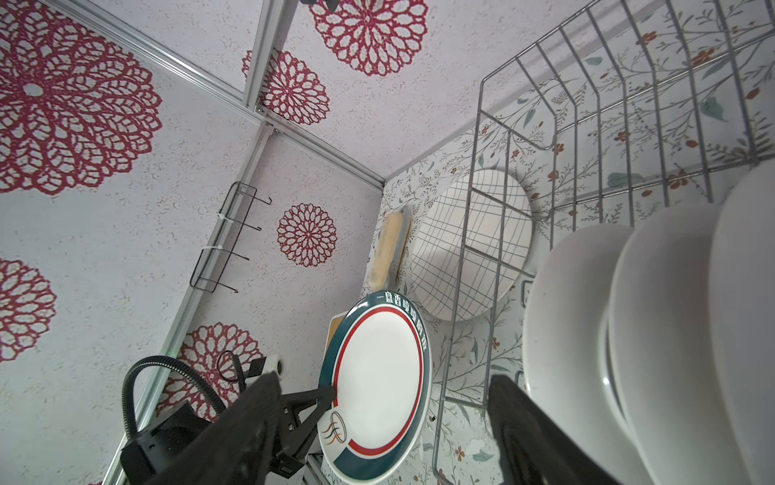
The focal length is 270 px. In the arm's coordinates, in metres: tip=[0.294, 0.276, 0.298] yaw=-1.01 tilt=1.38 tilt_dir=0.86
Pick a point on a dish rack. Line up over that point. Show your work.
Dish rack: pixel (566, 214)
Spot straight below the gripper: (588, 430)
Error right in the picture ~ 0.021 m, ignoring height (the point only appears left of the landing spot because of the viewpoint)
Error up in the picture ~ 0.224 m
Picture right, in the arm's axes = (cos(yaw), sin(yaw)) = (cos(-1.01), sin(-1.01)) = (0.532, -0.847)
Picture up, in the arm's axes = (-sin(yaw), cos(yaw)) = (0.847, 0.532)
Move = error right * picture right + error up * picture up = 0.021 * (0.532, -0.847) + 0.224 * (0.847, 0.532) = (0.201, 0.101) m
Target = tip + move = (0.294, 0.276) + (0.201, 0.101) = (0.495, 0.377) m
Distance to move = sqrt(0.201**2 + 0.101**2) = 0.225 m
Lined up already (within 0.02 m)? 0.225 >= 0.02, so no
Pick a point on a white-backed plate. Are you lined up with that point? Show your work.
White-backed plate: pixel (668, 389)
Spot straight below the gripper: (588, 430)
Error right in the picture ~ 0.046 m
Error up in the picture ~ 0.006 m
Picture right, in the arm's axes = (cos(yaw), sin(yaw)) = (cos(-1.01), sin(-1.01)) = (0.532, -0.847)
Picture up, in the arm's axes = (-sin(yaw), cos(yaw)) = (0.847, 0.532)
Move = error right * picture right + error up * picture up = 0.046 * (0.532, -0.847) + 0.006 * (0.847, 0.532) = (0.030, -0.036) m
Target = tip + move = (0.294, 0.276) + (0.030, -0.036) = (0.324, 0.240) m
Distance to move = sqrt(0.030**2 + (-0.036)**2) = 0.047 m
Lined up (within 0.02 m)? 0.047 >= 0.02, so no
